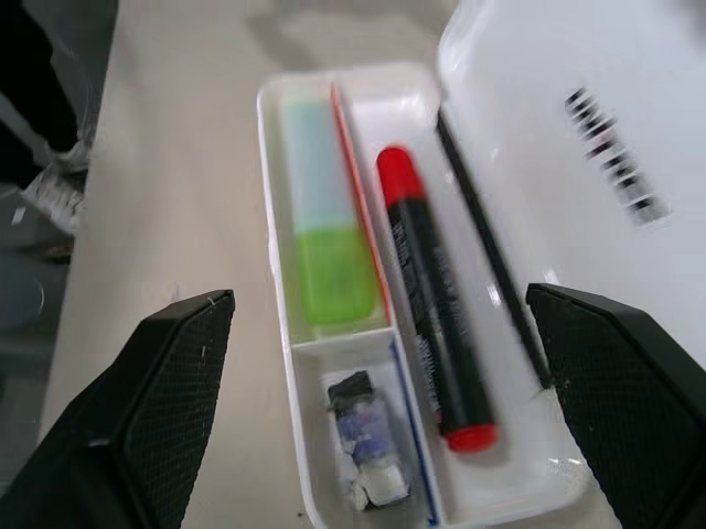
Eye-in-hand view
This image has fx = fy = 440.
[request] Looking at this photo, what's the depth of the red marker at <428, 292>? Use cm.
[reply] Somewhere near 16.2 cm.
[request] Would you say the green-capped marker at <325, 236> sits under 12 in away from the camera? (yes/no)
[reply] Yes.
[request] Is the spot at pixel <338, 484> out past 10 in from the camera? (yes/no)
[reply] No.
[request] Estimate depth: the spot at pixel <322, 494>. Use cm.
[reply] I'd estimate 14.3 cm.
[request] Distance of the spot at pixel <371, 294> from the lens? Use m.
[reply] Estimated at 0.165 m.
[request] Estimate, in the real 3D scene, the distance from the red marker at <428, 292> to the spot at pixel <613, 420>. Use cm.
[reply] The distance is about 9.3 cm.
